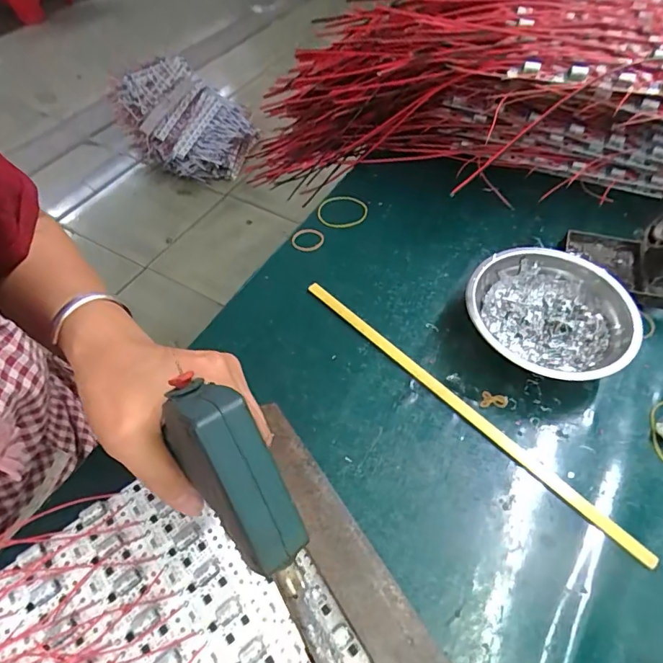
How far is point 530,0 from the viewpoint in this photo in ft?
1.508

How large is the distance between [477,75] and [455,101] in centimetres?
7.6

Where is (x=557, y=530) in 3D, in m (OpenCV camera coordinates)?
(0.148, 0.131, 0.301)

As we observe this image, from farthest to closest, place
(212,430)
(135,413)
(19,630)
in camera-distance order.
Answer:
(19,630) > (135,413) > (212,430)

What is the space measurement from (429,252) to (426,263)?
1.6cm

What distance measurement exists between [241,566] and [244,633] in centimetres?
3.6

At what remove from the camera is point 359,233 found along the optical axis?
47.2 centimetres

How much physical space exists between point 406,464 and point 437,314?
0.458ft

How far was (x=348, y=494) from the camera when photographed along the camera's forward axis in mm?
315

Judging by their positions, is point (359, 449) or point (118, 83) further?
point (118, 83)

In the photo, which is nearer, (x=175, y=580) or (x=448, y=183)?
(x=175, y=580)

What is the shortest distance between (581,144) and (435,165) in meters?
0.150

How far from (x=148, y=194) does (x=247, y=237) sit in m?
0.471

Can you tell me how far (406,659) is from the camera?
248mm

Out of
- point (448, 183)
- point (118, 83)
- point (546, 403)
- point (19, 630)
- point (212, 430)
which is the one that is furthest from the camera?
point (118, 83)

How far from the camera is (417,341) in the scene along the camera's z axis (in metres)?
0.391

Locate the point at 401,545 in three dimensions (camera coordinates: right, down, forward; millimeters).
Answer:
(45, 137, 295)

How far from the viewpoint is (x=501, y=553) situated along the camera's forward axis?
292 millimetres

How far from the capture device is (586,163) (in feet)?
1.601

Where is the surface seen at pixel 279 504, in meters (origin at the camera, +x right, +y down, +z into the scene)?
(-0.023, 0.077, 0.205)

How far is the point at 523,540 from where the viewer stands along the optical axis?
297mm

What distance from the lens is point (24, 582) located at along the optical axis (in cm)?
28.1

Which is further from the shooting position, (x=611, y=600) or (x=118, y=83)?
(x=118, y=83)
